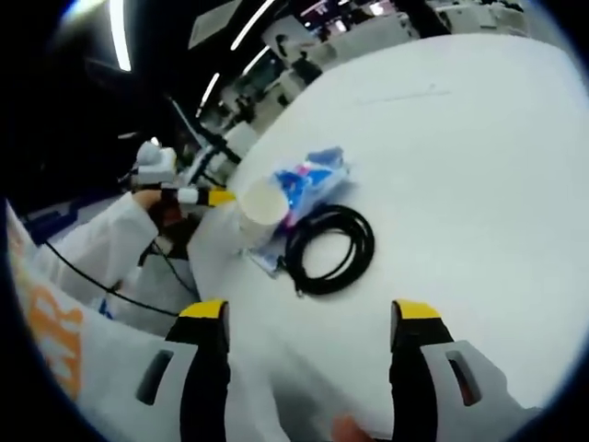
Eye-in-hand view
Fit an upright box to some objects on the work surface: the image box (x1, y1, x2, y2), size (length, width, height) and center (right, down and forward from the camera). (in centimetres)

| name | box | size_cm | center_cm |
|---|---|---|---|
| coiled black cable | [281, 205, 375, 296] | [10.9, 10.2, 2.0] | [3.7, 3.3, 22.1] |

